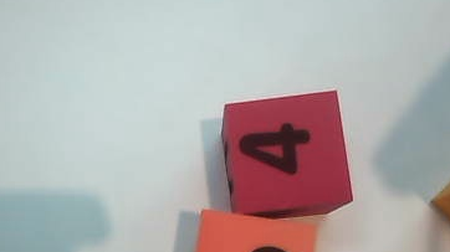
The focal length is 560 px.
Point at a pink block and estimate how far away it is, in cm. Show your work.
Pixel: (286, 168)
Endpoints: (227, 164), (344, 149)
Apparent size = sqrt((344 - 227)**2 + (164 - 149)**2) = 118 px
True size ~ 5.1 cm
Depth = focal length * true size / apparent size = 560 * 5.1 / 118 = 24.2 cm
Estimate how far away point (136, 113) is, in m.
0.306
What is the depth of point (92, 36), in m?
0.315
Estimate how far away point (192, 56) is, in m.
0.310
